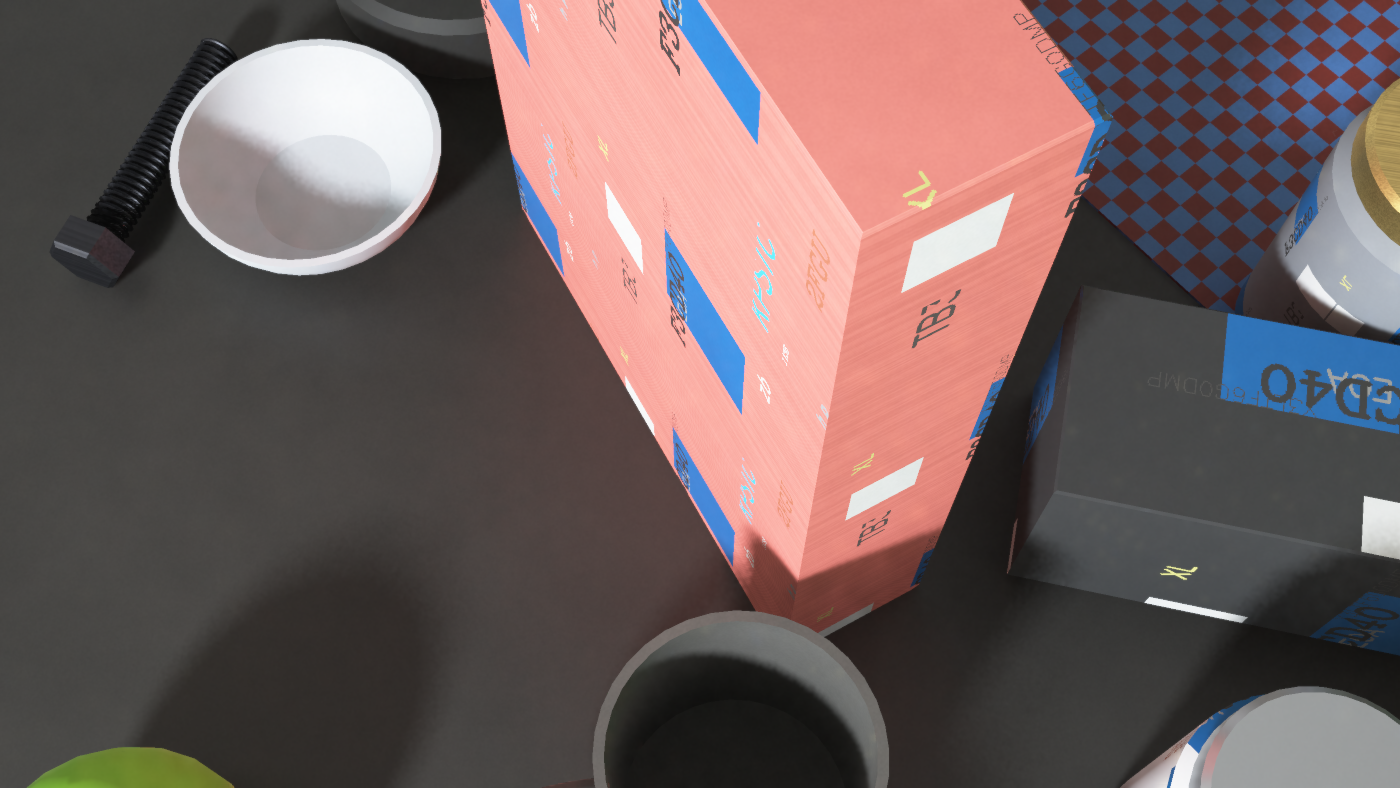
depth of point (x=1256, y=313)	534 mm
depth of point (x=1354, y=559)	450 mm
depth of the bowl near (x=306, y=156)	591 mm
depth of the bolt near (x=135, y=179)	569 mm
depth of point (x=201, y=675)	512 mm
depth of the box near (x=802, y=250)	298 mm
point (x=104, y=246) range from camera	554 mm
